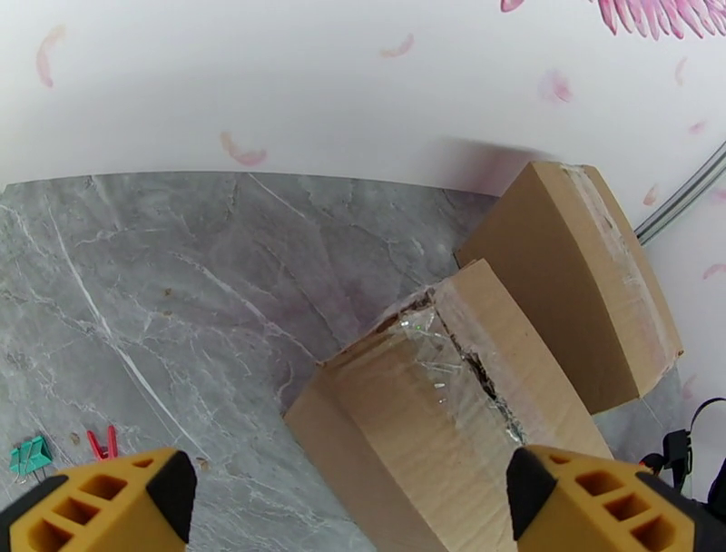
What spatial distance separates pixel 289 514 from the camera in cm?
27.5

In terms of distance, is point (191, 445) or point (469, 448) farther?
point (191, 445)

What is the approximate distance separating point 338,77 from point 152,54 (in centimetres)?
18.1

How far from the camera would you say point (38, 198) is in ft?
1.086

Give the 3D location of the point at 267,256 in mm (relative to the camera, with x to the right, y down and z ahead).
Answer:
(-88, -29, 382)

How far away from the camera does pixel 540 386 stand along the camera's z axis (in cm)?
20.4

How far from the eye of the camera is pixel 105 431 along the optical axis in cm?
26.0

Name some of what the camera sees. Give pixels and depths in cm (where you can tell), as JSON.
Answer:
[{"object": "red clip", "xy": [112, 440], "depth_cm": 25.5}, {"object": "green clip", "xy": [28, 454]}]

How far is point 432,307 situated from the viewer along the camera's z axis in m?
0.204

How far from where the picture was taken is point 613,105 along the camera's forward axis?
0.362m

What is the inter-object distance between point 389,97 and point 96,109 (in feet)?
1.016

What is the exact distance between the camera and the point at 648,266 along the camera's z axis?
30.0cm

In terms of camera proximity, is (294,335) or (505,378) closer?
(505,378)

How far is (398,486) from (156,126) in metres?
0.389

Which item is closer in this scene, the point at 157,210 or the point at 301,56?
the point at 301,56

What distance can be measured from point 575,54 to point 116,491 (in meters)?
0.485

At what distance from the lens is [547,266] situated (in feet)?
1.021

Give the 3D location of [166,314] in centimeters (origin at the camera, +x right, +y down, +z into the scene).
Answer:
(-17.6, 2.8, 32.6)
